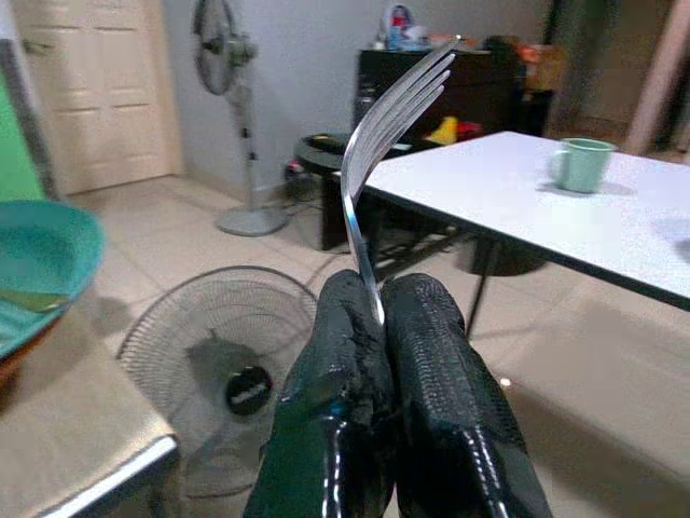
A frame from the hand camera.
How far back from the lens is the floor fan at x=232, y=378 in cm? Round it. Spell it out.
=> seventy-six centimetres
